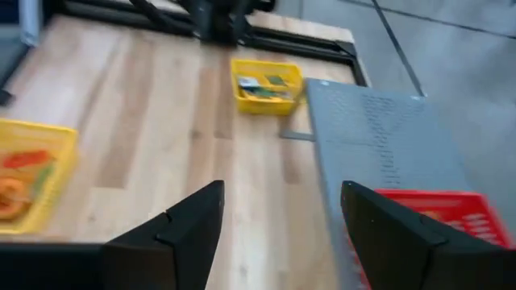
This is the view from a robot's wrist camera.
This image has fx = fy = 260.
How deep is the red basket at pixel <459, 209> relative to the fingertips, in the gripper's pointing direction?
That'd be 18.2 cm.
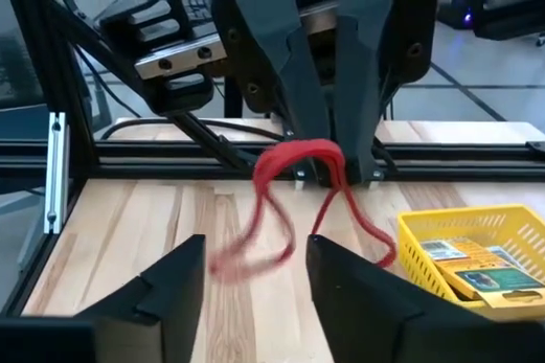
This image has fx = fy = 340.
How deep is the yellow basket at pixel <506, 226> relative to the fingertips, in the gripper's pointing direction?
That'd be 25.0 cm.
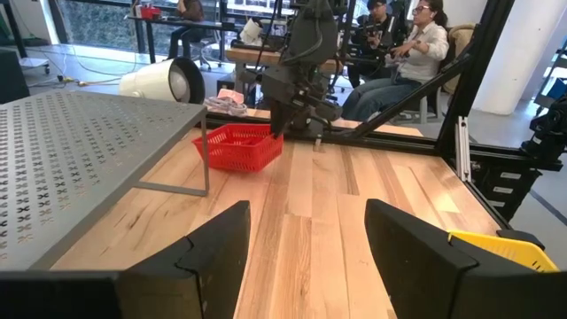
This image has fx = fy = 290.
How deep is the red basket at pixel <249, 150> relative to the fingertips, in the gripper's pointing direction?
That'd be 37.1 cm.
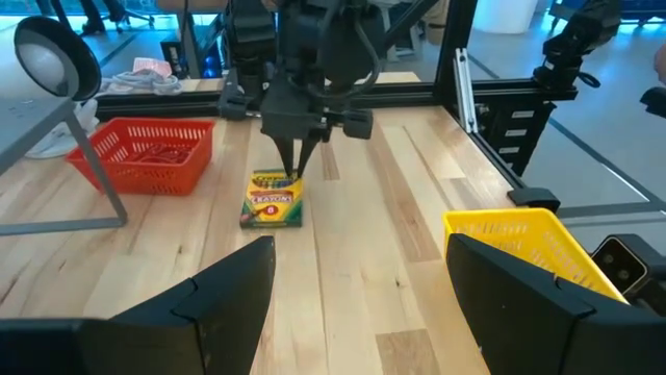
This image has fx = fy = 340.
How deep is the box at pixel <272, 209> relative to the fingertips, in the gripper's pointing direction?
That'd be 27.7 cm.
